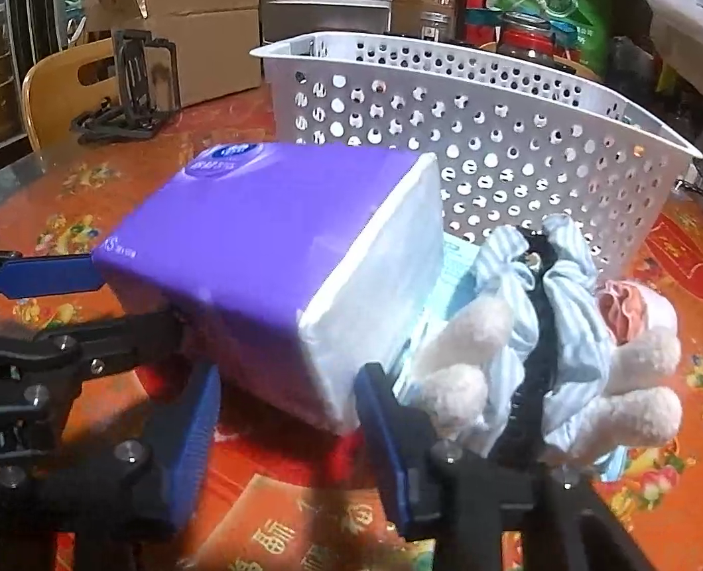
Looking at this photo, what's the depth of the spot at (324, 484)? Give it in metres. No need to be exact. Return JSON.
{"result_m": 0.15}
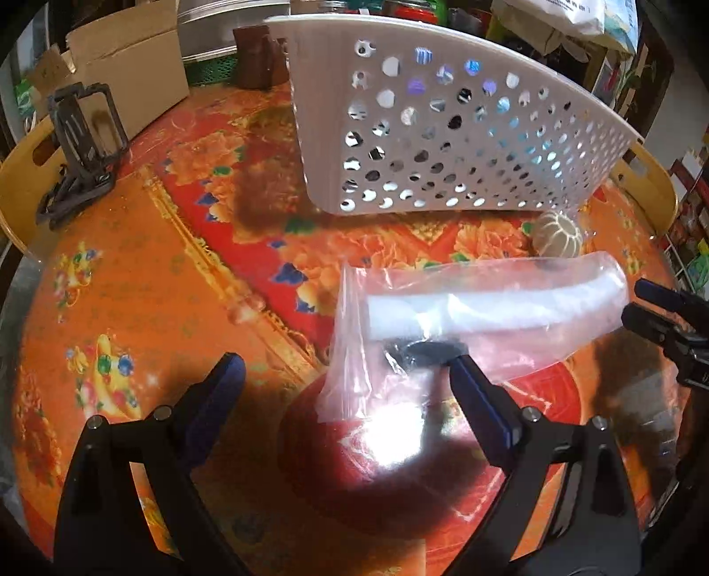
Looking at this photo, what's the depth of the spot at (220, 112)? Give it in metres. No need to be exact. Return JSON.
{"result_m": 0.28}
